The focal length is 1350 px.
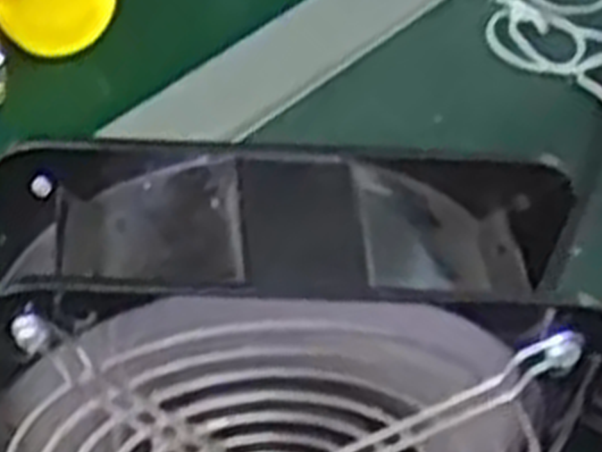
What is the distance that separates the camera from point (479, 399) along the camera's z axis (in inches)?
12.92

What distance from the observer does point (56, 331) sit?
0.30 meters

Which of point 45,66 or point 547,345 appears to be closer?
point 547,345

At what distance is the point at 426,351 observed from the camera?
1.048 feet

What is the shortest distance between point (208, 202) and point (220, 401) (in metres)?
0.05

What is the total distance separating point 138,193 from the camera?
33.1 cm

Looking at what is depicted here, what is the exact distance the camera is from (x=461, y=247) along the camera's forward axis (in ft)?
1.14

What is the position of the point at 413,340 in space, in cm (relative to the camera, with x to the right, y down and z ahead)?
(2.6, 2.6, 31.5)

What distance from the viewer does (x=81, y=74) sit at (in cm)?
60.9

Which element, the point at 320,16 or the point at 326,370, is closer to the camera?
the point at 326,370

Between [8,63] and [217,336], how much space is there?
312mm

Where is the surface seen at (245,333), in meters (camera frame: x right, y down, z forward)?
(-0.012, 0.024, 0.304)

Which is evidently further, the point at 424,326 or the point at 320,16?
the point at 320,16

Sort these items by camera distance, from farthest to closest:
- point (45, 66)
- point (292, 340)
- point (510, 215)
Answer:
point (45, 66) → point (510, 215) → point (292, 340)

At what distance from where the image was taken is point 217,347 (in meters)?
0.31

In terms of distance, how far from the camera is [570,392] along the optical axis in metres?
0.34

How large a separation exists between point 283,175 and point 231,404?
0.185 ft

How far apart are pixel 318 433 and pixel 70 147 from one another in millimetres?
93

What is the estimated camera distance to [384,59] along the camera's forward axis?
647 mm

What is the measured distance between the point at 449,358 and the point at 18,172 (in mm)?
114

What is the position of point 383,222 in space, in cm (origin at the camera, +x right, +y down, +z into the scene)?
(2.0, -0.1, 33.1)

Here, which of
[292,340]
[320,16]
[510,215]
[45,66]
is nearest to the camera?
[292,340]

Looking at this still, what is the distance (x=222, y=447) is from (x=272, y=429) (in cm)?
1.4
